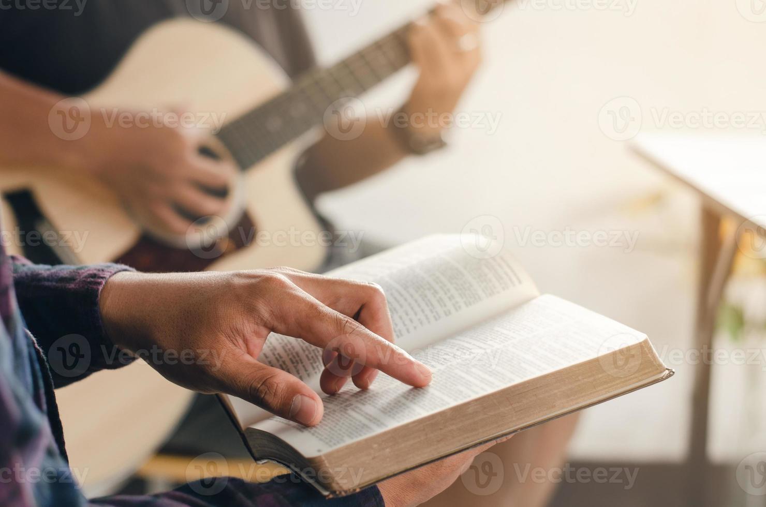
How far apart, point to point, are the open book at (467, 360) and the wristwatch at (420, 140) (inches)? 23.5
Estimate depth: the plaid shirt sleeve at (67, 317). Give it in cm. 56.1
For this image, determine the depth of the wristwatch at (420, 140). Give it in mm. 1095
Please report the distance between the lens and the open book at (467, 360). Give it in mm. 525
